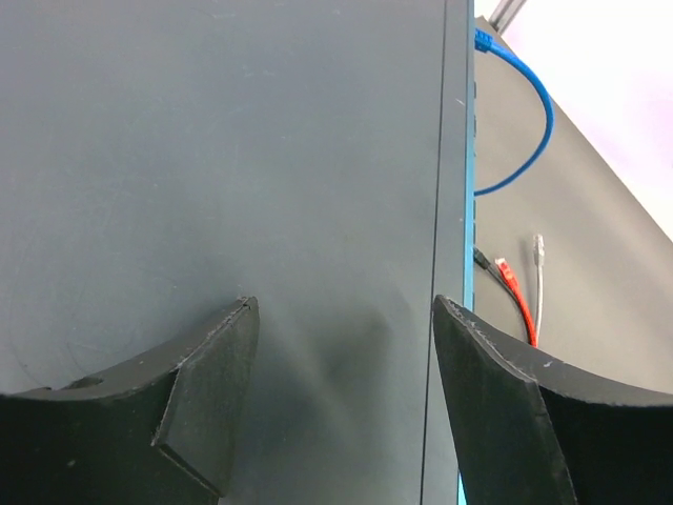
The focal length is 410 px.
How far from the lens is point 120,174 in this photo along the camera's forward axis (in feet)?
0.504

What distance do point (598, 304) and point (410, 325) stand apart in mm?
537

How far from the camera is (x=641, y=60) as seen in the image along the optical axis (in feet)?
2.124

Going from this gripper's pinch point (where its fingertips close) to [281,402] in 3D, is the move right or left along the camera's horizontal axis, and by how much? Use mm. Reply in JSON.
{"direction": "left", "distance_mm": 22}

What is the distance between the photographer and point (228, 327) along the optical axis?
114 mm

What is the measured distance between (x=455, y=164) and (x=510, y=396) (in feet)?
0.487

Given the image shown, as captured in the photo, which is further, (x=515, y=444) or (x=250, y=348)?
(x=250, y=348)

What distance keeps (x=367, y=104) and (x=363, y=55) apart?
32 mm

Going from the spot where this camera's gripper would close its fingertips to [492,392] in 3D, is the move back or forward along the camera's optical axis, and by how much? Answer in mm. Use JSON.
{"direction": "back", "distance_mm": 61}

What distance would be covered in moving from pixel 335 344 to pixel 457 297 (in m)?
0.061

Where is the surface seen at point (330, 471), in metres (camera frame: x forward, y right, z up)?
(0.141, -0.004, -0.076)

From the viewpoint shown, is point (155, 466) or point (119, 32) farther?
point (119, 32)

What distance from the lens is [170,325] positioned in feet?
0.463

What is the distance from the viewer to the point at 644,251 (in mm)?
646

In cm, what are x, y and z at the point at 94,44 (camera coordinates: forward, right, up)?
(16.8, -10.2, 8.6)

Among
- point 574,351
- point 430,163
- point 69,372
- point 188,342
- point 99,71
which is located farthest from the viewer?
point 574,351

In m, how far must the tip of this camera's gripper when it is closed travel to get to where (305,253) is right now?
0.030

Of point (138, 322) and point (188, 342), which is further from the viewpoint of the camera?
point (138, 322)

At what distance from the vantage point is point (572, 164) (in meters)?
0.679

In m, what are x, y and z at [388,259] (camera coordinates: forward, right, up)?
(0.177, 0.020, -0.003)

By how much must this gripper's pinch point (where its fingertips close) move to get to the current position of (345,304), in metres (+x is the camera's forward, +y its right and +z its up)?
(0.014, 0.000, -0.001)

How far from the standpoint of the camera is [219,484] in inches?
4.17

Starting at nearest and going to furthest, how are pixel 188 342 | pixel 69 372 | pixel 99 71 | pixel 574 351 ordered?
pixel 188 342
pixel 69 372
pixel 99 71
pixel 574 351

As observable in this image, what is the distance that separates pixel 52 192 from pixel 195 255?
0.177ft

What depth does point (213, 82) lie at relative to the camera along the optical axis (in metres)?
0.180

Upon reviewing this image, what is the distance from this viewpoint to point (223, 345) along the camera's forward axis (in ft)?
0.358

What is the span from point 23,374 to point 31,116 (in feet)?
0.305
